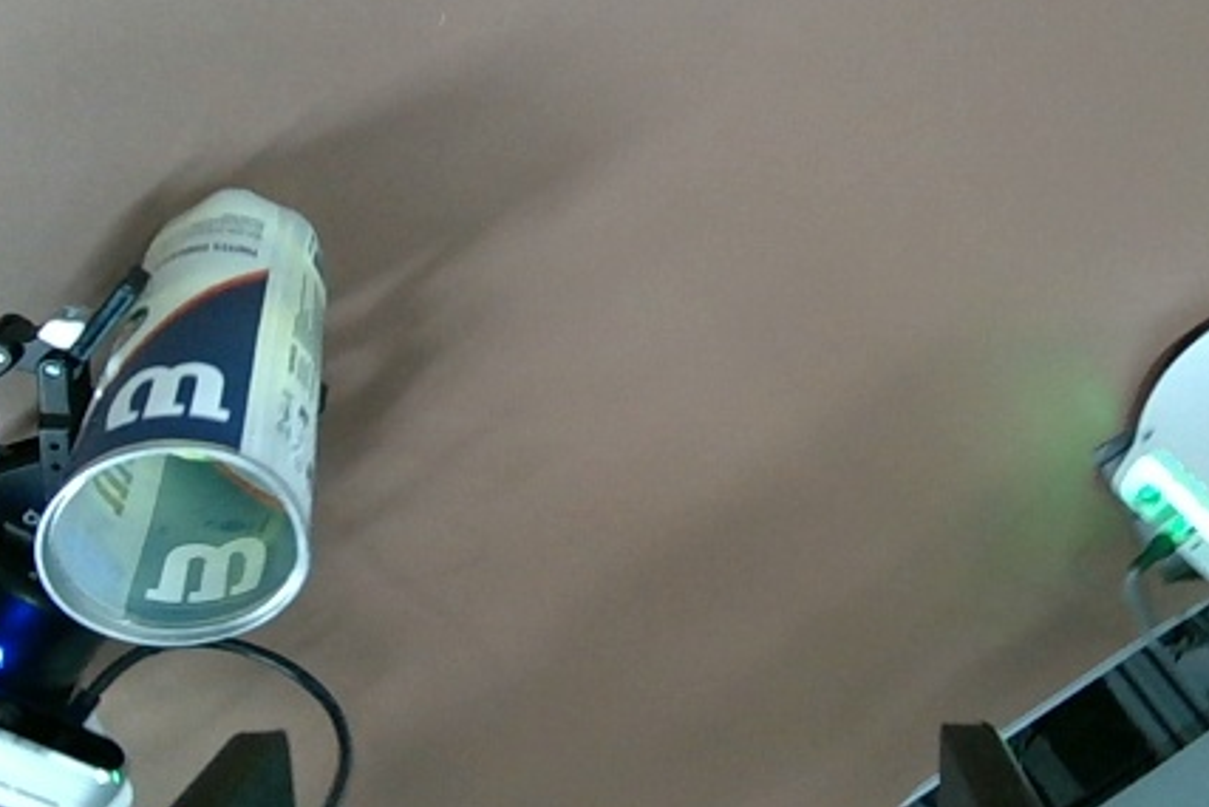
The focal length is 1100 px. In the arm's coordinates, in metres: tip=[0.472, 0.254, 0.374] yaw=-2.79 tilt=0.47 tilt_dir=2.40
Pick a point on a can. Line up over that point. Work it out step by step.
Can: pixel (193, 440)
Spot straight below the gripper: (462, 65)
Error right in the picture ~ -0.097 m
Error up in the picture ~ -0.052 m
Picture right, in the arm's axes = (cos(yaw), sin(yaw)) = (cos(-2.79), sin(-2.79)) = (-0.939, -0.344)
Picture up, in the arm's axes = (-sin(yaw), cos(yaw)) = (0.344, -0.939)
Move = error right * picture right + error up * picture up = -0.097 * (-0.939, -0.344) + (-0.052) * (0.344, -0.939) = (0.073, 0.082) m
New position = tip + move = (0.472, 0.254) + (0.073, 0.082) = (0.545, 0.336) m
Length of the move = sqrt(0.073**2 + 0.082**2) = 0.110 m
Lined up already (within 0.02 m)? 0.110 >= 0.02, so no
